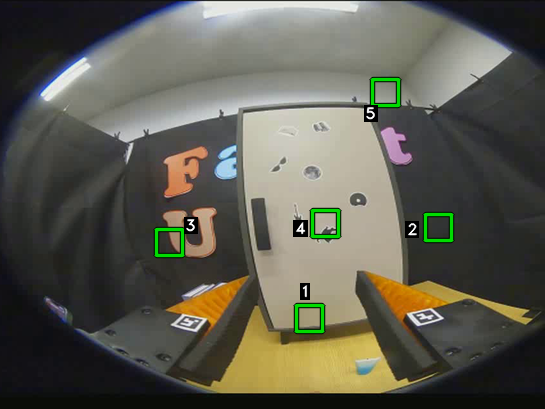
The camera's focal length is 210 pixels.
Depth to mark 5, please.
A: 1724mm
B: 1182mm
A: 1724mm
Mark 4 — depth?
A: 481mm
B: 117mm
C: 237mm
A: 481mm
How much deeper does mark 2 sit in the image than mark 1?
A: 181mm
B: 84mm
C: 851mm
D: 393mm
D: 393mm
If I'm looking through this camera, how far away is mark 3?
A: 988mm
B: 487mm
A: 988mm
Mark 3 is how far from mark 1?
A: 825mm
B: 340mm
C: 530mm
A: 825mm
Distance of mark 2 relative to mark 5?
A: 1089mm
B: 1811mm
B: 1811mm
